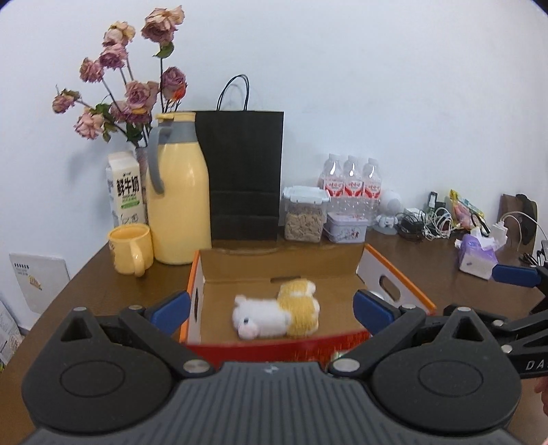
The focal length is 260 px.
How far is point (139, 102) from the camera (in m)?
0.434
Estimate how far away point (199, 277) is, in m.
0.401
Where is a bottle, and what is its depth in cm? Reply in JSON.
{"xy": [372, 176], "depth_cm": 72.3}
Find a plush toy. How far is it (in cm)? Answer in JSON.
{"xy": [291, 314], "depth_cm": 31.8}
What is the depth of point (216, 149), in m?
0.590
